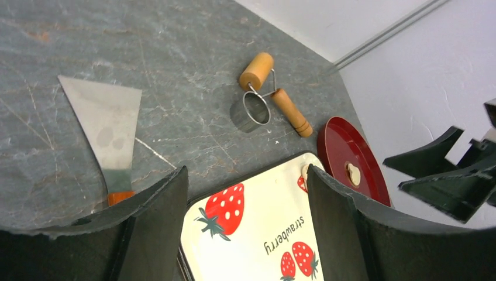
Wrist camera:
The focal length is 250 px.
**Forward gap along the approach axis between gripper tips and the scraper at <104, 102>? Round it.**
About 12 centimetres, forward only.

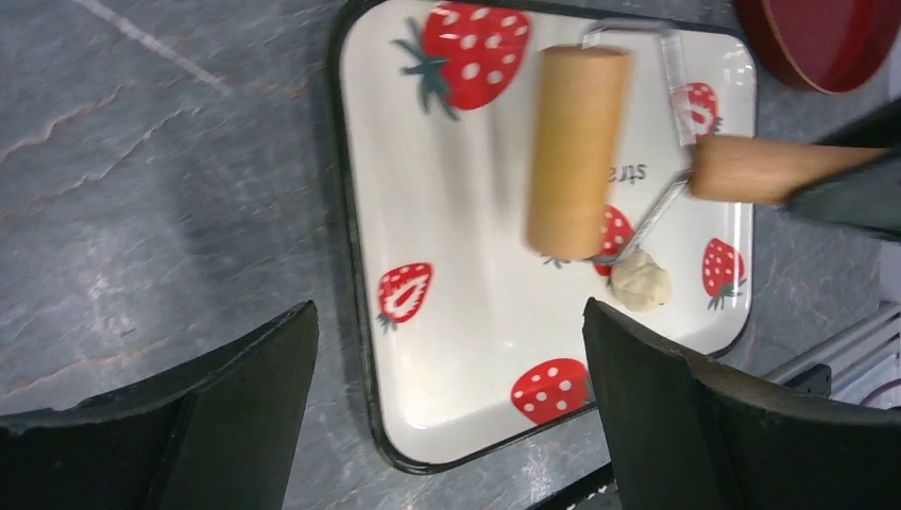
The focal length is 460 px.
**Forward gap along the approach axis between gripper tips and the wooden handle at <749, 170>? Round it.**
About 6 centimetres, forward only.

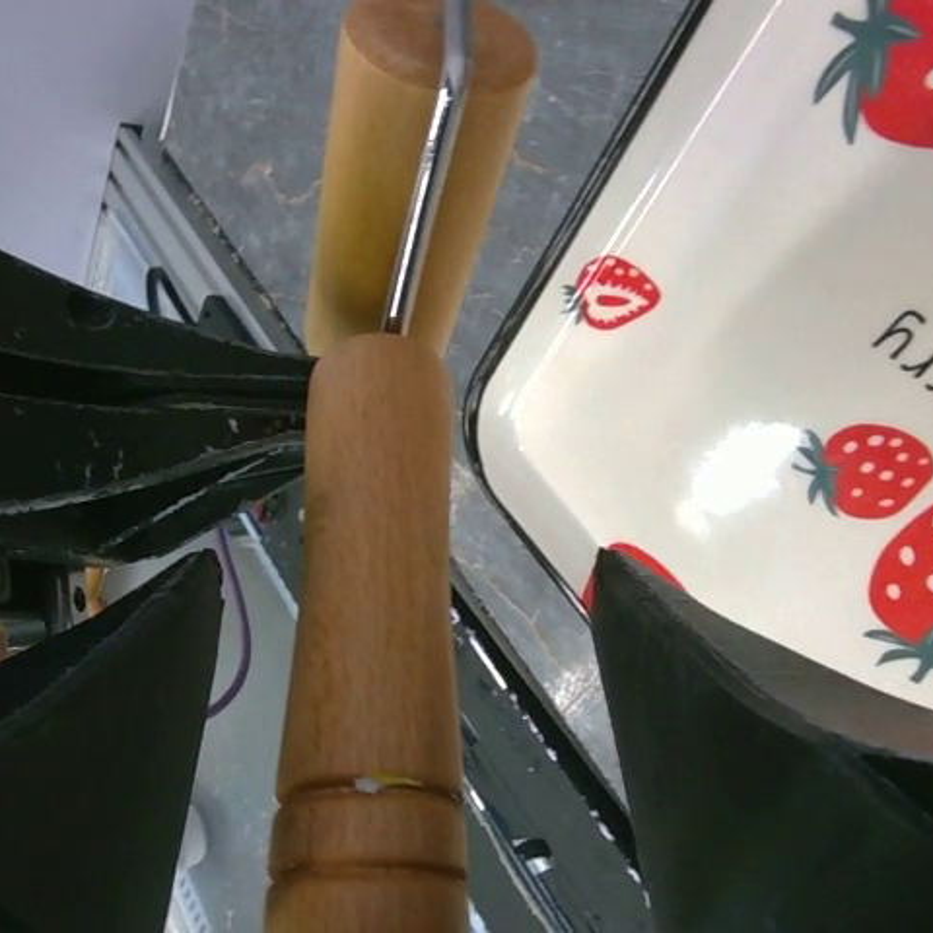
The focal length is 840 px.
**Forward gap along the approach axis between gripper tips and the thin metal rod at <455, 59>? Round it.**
About 8 centimetres, forward only.

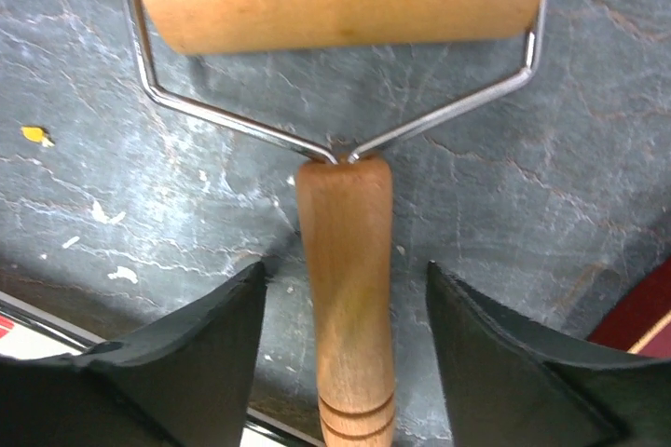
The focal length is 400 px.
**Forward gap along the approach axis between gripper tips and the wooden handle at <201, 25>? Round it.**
About 2 centimetres, forward only.

